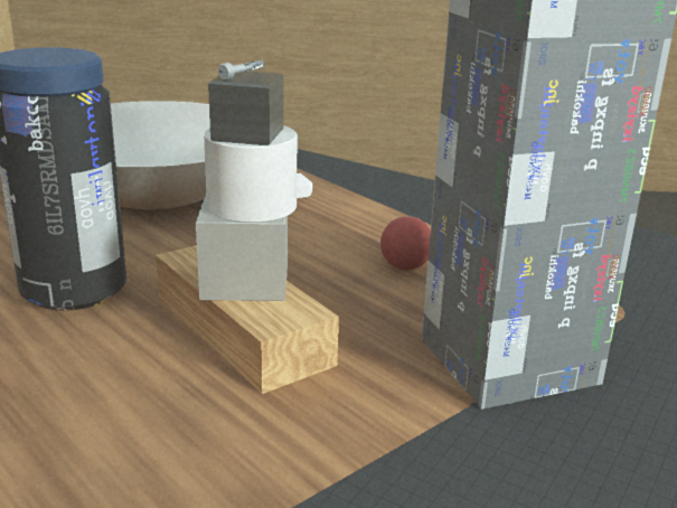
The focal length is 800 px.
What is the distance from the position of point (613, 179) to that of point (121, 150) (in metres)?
0.450

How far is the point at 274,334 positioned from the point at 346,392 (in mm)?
46

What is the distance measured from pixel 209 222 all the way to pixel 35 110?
10.5 centimetres

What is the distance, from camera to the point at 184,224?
1.901ft

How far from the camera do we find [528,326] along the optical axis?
369 millimetres

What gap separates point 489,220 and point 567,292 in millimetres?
54

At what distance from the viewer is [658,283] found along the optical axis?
0.514 meters

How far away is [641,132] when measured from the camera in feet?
1.133

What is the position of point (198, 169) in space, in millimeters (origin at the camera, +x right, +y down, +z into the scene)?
(-96, -58, 555)

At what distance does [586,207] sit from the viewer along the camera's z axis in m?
0.352

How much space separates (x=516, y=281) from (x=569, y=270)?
2.8cm

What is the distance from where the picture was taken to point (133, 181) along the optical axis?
54.8cm

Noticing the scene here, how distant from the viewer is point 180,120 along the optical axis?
69.7 centimetres

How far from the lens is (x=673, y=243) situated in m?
0.576

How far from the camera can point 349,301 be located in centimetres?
47.9

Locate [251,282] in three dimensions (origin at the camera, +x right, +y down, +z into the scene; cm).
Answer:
(-4.4, 1.5, 40.9)

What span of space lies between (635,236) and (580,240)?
25.2cm

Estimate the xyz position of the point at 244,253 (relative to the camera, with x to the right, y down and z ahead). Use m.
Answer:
(-0.047, 0.000, 0.402)
